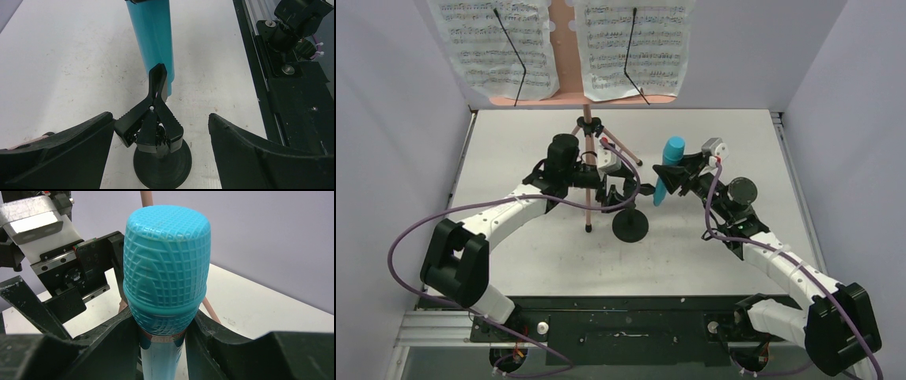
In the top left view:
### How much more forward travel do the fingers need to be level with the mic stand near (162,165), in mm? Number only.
19

